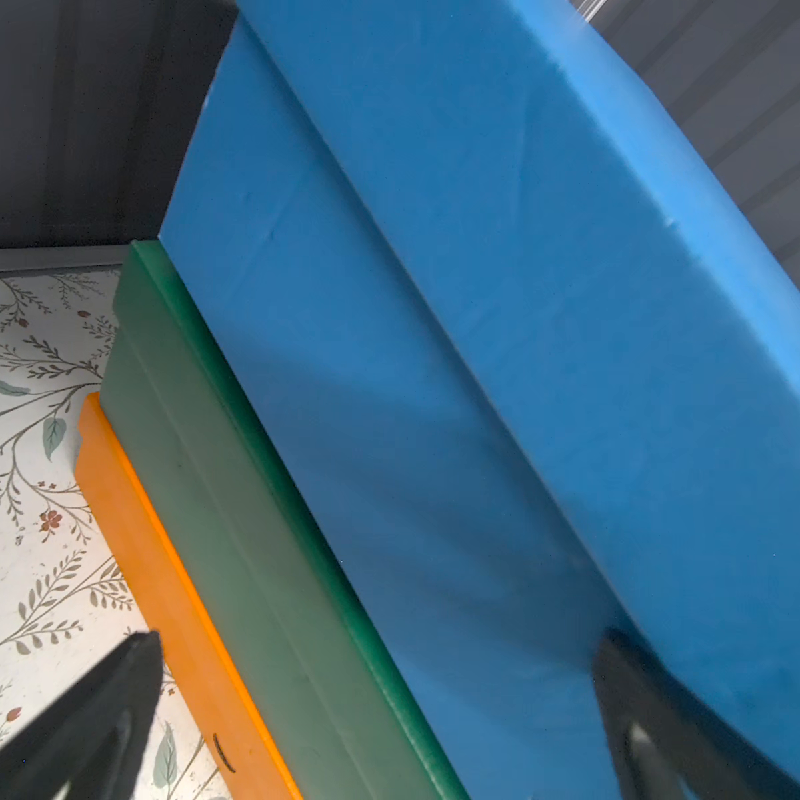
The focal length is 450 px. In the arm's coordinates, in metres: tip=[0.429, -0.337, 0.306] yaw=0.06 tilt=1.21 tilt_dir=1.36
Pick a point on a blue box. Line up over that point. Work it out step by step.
Blue box: pixel (496, 347)
Where the gripper would land: (114, 728)
Error right in the picture ≈ 0.000 m
Error up in the picture ≈ 0.046 m
Picture right, in the arm's axes = (cos(yaw), sin(yaw)) = (cos(0.06), sin(0.06)) = (0.998, 0.060)
Picture up, in the arm's axes = (-sin(yaw), cos(yaw)) = (-0.060, 0.998)
Move = error right × picture right + error up × picture up = 0.000 × (0.998, 0.060) + 0.046 × (-0.060, 0.998) = (-0.003, 0.046) m
New position = tip + move = (0.429, -0.337) + (-0.003, 0.046) = (0.426, -0.291) m
Length of the move = √((-0.003)² + 0.046²) = 0.046 m
Lined up before the move (within 0.02 m)? 0.046 ≥ 0.02, so no
